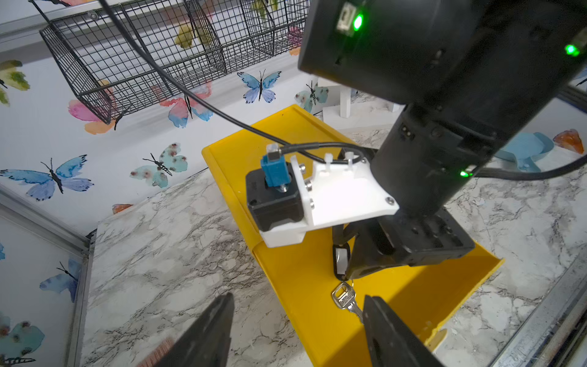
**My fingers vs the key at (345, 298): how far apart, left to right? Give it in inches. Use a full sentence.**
With respect to the gripper tips, the lateral displacement of the key at (345, 298) is 2.2 inches right.

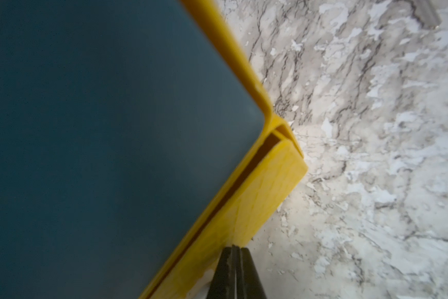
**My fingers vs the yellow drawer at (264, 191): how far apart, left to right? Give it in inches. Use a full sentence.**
With respect to the gripper tips, the lateral displacement of the yellow drawer at (264, 191) is 0.6 inches right.

